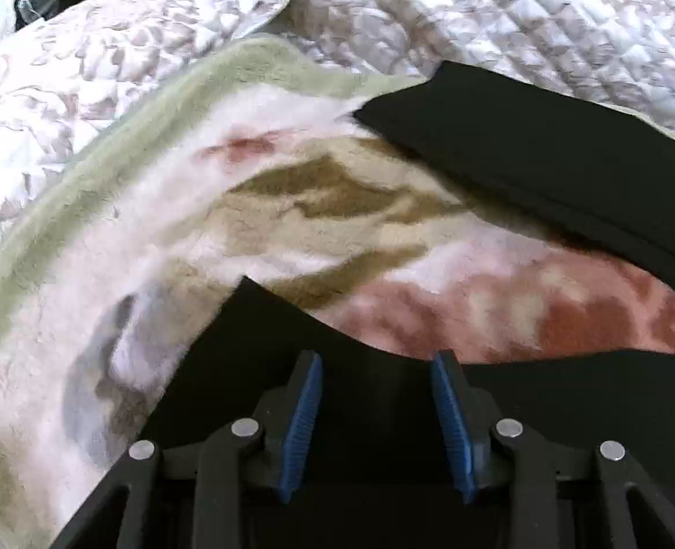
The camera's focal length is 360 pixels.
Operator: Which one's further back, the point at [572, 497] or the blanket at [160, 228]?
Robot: the blanket at [160, 228]
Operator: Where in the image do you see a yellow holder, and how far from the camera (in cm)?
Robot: yellow holder not found
